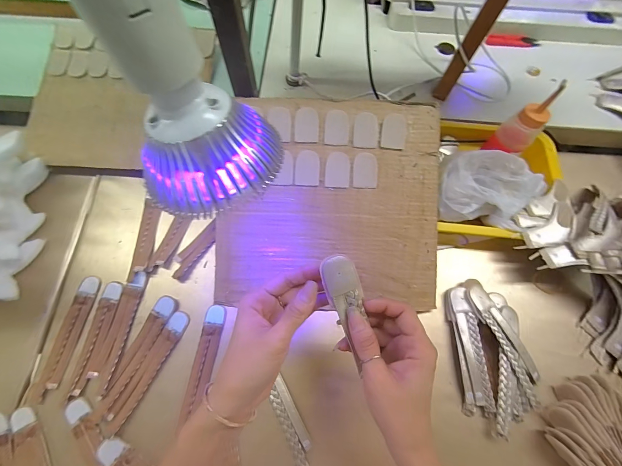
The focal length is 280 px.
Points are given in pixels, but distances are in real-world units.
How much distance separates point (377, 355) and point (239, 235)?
0.773 feet

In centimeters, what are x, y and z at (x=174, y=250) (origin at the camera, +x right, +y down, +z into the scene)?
(-19.9, 2.6, 40.8)

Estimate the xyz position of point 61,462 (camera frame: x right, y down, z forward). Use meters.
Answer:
(-0.288, 0.265, 0.323)

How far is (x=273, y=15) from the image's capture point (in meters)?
0.544

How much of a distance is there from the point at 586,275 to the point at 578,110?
30.0 centimetres

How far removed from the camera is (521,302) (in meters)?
0.406

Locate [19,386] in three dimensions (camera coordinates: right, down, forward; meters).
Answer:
(-0.373, 0.196, 0.358)

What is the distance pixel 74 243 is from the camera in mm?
419

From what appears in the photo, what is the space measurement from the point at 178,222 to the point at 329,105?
27.7cm

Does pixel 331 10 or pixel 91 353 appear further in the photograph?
pixel 331 10

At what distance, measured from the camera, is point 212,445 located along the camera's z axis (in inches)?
9.14

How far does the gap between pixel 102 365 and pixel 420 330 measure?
1.255ft

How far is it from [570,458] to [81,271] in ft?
2.128

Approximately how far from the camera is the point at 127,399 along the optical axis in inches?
13.49

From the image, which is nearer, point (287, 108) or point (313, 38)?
point (287, 108)

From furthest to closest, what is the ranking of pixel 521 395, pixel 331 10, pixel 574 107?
pixel 574 107 > pixel 331 10 > pixel 521 395

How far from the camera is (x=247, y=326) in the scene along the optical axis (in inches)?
9.65

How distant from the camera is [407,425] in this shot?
222mm

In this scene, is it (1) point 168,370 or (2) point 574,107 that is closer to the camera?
(1) point 168,370

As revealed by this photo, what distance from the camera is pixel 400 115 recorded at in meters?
0.380

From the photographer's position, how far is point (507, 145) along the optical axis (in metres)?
0.407

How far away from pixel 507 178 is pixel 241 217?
0.361 metres

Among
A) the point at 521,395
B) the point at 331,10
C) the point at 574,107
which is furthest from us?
the point at 574,107
